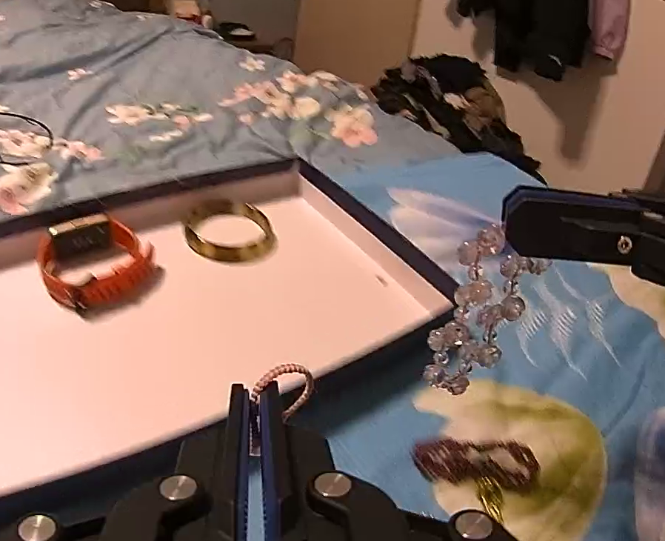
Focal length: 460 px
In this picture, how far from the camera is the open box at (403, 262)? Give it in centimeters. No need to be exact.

Around 31 cm.

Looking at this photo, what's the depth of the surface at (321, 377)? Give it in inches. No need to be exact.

About 8 in.

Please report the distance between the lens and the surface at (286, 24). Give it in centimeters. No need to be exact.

I'd estimate 244 cm.

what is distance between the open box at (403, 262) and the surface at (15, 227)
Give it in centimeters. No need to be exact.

Around 26 cm.

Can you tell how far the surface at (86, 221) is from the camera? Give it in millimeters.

It's about 258 mm away.

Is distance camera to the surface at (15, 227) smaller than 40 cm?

Yes

